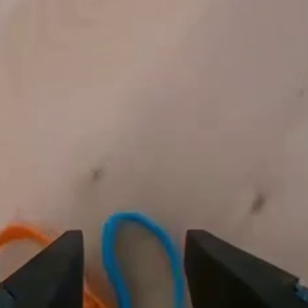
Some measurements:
1. Measured from the camera, is the point at (78, 138) farther than the point at (283, 278)? Reply YES or NO.
YES
2. Estimate how far from the lens the point at (226, 239) is.
134 millimetres
3. Estimate the distance from the camera to the point at (55, 132).
135 millimetres
4. Distance of the point at (96, 32) from camera < 200 millimetres? Reply YES or NO.
YES
5. Judging from the image, how far is the point at (266, 4) from the point at (96, 32)?
54 millimetres
6. What is the distance between the camera and the point at (266, 4)?
144 millimetres
